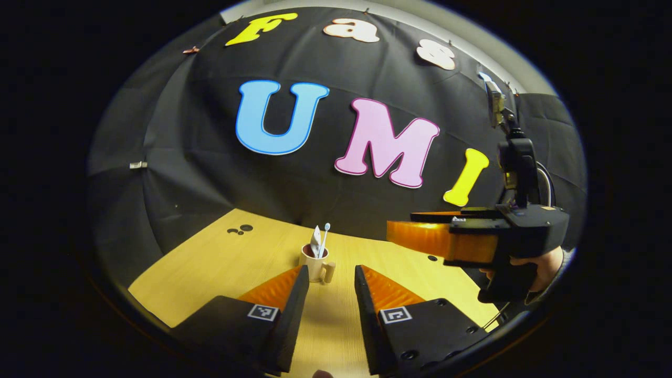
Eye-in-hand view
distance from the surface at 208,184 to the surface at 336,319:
28.9 inches.
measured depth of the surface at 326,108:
20.0 inches.
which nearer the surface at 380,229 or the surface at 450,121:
The surface at 450,121.
